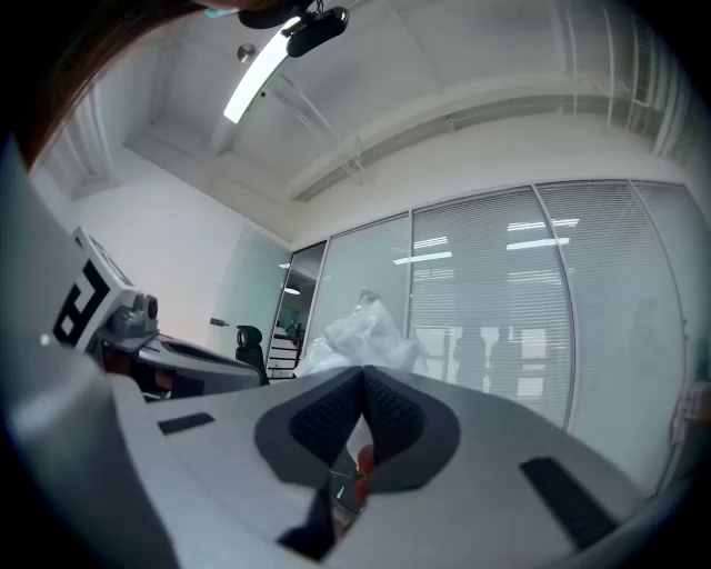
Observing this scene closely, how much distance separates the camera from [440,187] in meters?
1.39

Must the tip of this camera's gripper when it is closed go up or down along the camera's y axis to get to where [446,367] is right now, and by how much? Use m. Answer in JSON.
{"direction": "down", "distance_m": 0.484}

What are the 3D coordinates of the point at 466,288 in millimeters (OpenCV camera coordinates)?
(714, 44, 1011)

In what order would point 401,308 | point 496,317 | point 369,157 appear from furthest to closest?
point 369,157
point 401,308
point 496,317

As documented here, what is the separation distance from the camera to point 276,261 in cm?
250.4

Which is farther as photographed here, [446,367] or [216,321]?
[216,321]

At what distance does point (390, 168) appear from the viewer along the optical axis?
1.95 m

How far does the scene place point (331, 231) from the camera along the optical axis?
218.8cm

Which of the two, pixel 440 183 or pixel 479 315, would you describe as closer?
pixel 479 315

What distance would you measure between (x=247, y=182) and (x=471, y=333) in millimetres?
3463

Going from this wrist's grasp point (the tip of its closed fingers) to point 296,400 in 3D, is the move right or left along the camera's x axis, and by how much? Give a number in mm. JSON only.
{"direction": "left", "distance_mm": 19}

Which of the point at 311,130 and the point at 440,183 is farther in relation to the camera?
the point at 311,130

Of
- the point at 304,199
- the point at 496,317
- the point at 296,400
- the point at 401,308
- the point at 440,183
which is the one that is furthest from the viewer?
the point at 304,199

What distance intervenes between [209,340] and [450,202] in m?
3.03

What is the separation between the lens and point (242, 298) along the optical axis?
6.680ft

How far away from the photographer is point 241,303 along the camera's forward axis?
6.612ft

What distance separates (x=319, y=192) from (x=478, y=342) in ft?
10.61

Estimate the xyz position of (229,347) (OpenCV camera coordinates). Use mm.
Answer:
(-1726, 869, 1804)

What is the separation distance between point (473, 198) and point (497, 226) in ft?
1.12

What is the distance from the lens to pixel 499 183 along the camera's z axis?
103.4 centimetres

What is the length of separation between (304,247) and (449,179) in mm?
2117

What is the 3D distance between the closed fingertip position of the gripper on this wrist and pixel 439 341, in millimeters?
1092

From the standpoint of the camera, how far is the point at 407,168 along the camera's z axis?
1762mm

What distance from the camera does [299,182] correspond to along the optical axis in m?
2.51

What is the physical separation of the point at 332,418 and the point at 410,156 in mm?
2504

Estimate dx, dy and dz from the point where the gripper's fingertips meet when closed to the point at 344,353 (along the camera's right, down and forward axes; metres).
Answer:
(-0.004, 0.003, 0.017)

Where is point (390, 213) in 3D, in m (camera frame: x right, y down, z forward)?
(0.318, -0.699, 1.635)
